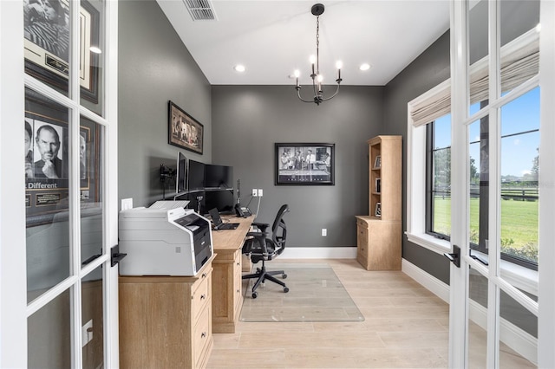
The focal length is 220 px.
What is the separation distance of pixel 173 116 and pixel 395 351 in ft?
9.28

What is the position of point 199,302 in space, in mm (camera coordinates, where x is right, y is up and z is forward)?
(-498, -760, 1443)

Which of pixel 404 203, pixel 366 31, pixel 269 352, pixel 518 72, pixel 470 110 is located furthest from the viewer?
pixel 404 203

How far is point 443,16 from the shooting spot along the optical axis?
7.20ft

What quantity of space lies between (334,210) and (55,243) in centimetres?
344

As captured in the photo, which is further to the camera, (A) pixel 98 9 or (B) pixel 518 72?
(A) pixel 98 9

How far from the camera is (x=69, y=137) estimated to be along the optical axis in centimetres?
87

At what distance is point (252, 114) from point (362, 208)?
2412mm

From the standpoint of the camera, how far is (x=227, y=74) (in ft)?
11.0

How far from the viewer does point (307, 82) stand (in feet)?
11.9

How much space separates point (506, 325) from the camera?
0.79m

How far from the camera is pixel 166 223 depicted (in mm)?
1290

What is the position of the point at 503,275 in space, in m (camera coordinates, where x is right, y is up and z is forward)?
(0.80, -0.33, 0.80)

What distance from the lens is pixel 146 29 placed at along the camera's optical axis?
1838 mm

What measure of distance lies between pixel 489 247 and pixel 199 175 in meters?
2.27

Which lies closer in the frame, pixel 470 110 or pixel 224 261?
pixel 470 110

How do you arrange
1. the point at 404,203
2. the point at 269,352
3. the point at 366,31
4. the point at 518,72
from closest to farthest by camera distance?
1. the point at 518,72
2. the point at 269,352
3. the point at 366,31
4. the point at 404,203

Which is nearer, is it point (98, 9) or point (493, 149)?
point (493, 149)

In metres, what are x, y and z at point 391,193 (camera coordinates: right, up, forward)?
(1.67, -0.13, 3.30)

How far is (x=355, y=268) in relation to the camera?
3.35 meters

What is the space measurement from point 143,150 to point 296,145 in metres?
2.41

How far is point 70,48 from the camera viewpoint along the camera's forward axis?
2.85ft

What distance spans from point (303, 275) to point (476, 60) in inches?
111
